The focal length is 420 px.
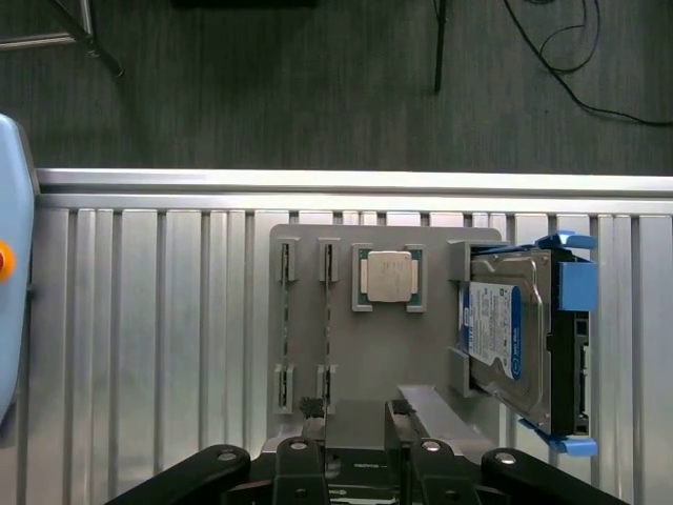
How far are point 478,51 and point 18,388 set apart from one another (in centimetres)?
137.3

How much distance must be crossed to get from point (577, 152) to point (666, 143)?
11.40 inches

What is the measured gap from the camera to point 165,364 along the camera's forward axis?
36.9 cm

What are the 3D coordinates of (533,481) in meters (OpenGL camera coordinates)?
(0.041, -0.046, -0.084)

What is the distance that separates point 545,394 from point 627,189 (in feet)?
0.875

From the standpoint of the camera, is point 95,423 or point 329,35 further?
point 329,35

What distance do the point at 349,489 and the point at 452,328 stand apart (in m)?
0.159

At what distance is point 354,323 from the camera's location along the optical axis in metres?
0.366

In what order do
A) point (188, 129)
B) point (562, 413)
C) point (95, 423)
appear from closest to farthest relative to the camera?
point (562, 413) → point (95, 423) → point (188, 129)

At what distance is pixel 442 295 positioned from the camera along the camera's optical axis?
0.370m

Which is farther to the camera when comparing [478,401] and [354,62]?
[354,62]

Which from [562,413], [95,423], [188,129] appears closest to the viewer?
[562,413]

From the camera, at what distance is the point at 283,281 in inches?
13.48

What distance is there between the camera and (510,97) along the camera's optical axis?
1.258m

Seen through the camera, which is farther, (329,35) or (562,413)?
(329,35)

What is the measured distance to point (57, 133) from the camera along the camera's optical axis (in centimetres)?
118.8

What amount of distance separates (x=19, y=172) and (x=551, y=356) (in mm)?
416

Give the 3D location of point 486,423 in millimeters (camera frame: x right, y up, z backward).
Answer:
(135, -149, -368)

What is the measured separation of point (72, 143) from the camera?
1188 millimetres

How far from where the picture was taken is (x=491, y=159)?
1.246 metres

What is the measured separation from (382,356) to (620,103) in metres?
1.368

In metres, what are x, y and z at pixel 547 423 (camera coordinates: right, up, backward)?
(0.115, -0.090, -0.223)

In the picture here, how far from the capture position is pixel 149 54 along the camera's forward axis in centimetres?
121.0
